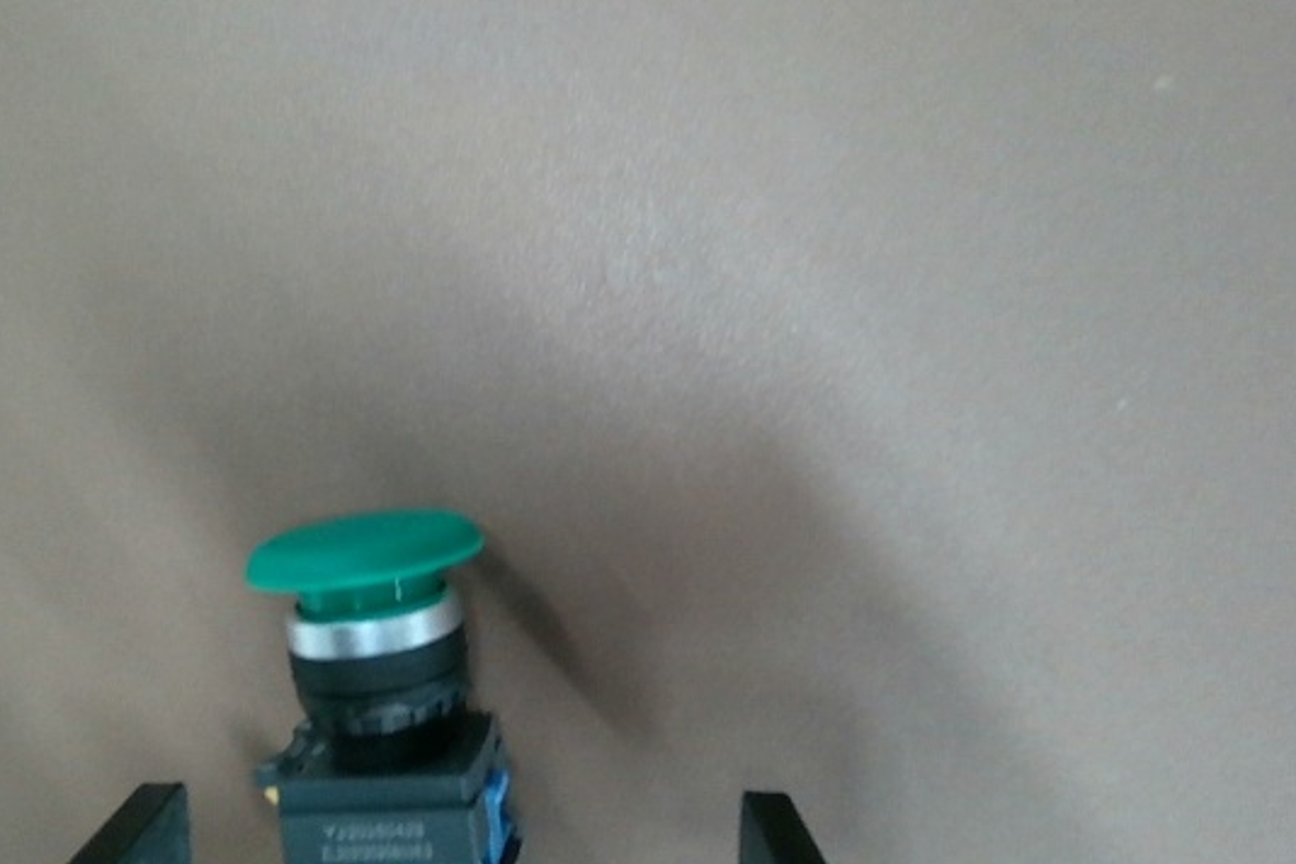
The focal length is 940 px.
- the green cap near (365,564) longest dimension (centimeters): 3.6
